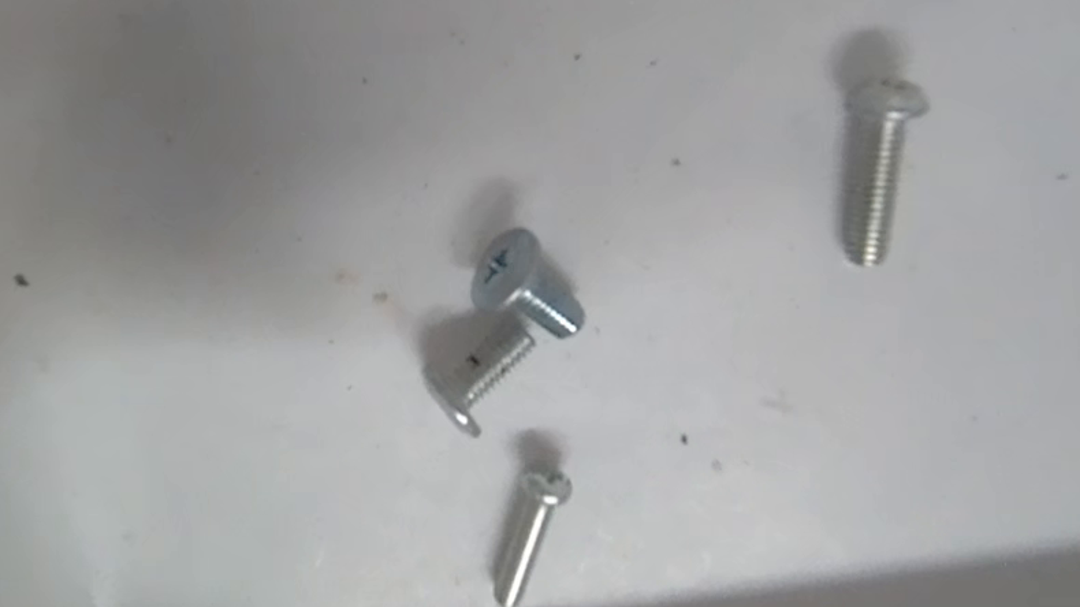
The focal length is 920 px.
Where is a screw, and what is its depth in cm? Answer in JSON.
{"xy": [883, 104], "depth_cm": 11.7}
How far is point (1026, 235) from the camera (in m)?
0.123
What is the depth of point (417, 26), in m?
0.113
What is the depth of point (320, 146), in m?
0.117
